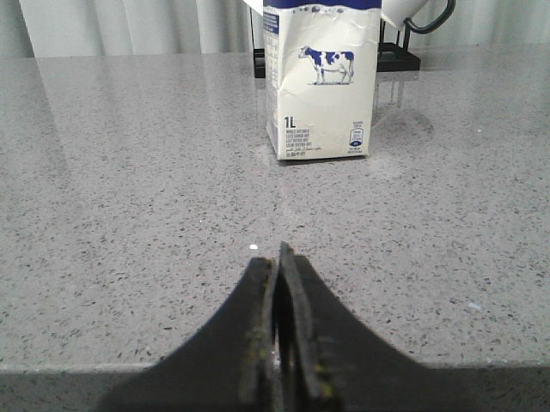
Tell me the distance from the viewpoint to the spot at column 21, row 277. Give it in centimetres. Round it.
22 centimetres
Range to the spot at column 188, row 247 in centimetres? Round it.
24 centimetres
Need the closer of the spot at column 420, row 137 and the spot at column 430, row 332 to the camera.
the spot at column 430, row 332
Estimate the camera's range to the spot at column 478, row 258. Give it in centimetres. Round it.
22 centimetres
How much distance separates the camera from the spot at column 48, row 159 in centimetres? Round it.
35 centimetres
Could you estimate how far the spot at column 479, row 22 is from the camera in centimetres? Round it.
72 centimetres
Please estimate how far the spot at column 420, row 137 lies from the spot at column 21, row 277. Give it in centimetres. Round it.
31 centimetres
